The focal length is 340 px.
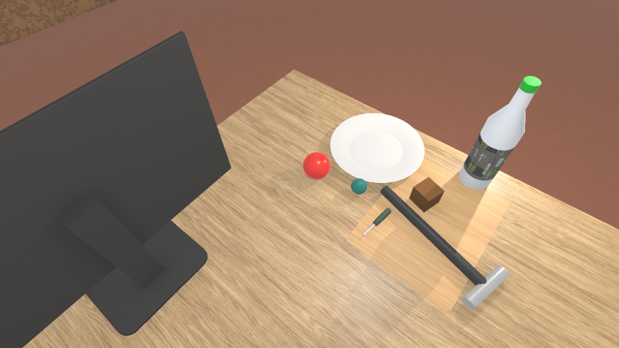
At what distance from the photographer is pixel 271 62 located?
2418 millimetres

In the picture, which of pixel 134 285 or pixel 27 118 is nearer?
pixel 27 118

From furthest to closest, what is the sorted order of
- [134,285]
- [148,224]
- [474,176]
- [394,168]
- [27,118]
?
[394,168], [474,176], [134,285], [148,224], [27,118]

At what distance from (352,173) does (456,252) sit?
0.979 feet

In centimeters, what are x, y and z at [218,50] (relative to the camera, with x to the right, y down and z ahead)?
(-68.0, -92.3, 252.8)

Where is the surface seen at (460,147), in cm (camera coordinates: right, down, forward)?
(84.2, -14.8, 188.3)

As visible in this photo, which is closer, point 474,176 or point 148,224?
point 148,224

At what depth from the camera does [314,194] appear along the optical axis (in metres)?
0.849

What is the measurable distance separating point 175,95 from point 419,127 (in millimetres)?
1676

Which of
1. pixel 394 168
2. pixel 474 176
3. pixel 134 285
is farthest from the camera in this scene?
pixel 394 168

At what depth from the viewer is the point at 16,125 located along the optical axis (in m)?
0.403

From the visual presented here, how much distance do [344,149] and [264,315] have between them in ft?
1.533

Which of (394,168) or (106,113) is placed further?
(394,168)

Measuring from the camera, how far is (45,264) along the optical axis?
52.3 centimetres

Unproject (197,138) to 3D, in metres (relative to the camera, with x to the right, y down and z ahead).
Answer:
(-0.215, -0.069, 0.652)

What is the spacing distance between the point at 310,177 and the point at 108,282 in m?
0.502

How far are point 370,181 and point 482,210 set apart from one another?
0.892 ft

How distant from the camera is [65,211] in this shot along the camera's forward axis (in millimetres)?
507

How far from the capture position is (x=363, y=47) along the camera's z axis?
2493 millimetres

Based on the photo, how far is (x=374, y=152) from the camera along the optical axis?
0.921m

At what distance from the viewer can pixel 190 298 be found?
701mm

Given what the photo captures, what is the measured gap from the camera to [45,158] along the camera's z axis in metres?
0.446

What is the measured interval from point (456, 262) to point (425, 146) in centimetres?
34.6
